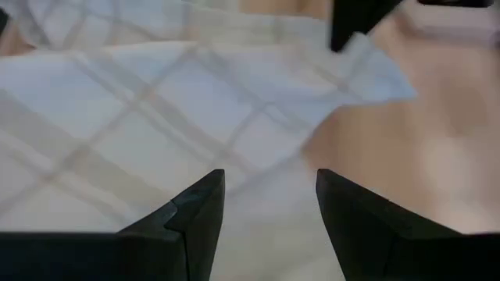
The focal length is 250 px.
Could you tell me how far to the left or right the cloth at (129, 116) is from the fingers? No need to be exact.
109 millimeters left.
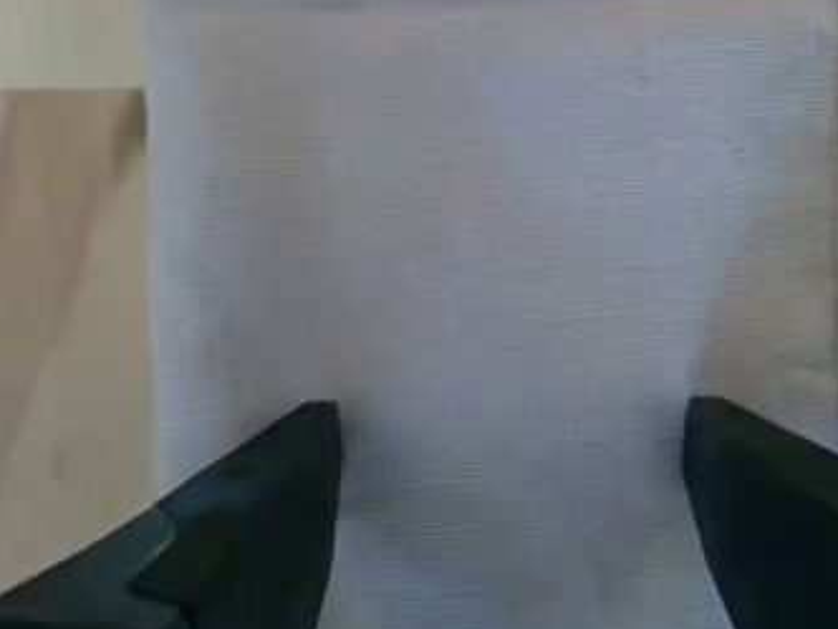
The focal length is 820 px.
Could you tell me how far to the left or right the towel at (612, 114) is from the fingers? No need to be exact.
13 millimeters right.
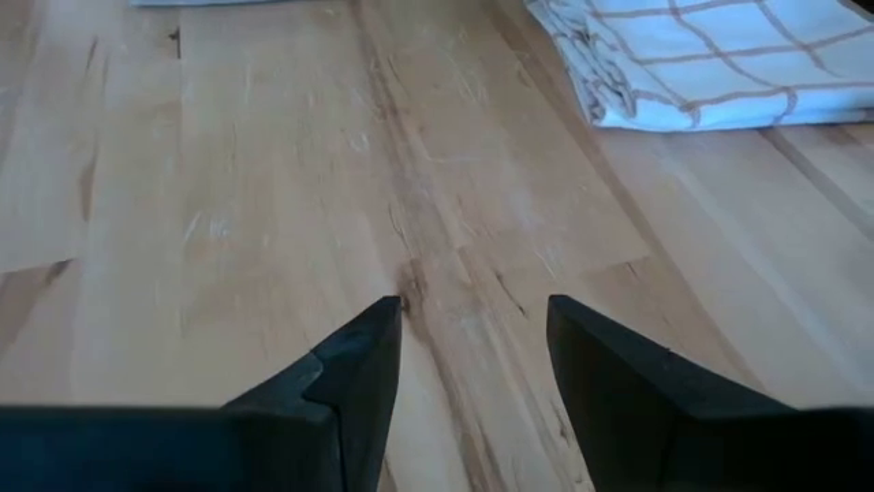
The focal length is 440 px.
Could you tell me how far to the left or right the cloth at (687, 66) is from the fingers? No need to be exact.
161 millimeters right.
